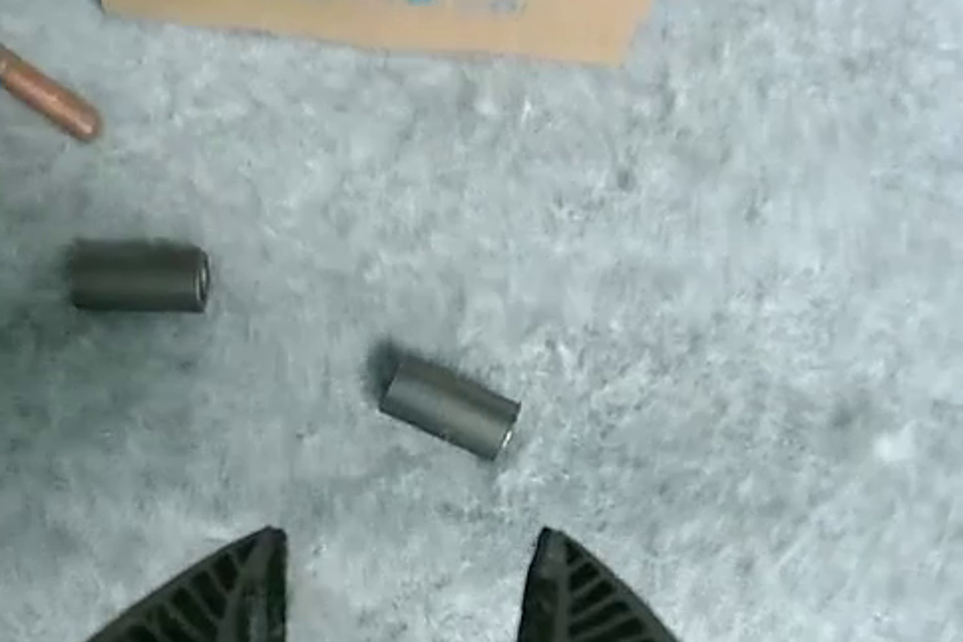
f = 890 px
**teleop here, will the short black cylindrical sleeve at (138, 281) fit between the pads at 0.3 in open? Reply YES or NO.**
NO

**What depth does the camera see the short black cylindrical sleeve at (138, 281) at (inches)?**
9.3 in

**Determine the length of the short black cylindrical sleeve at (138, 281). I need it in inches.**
1.5 in

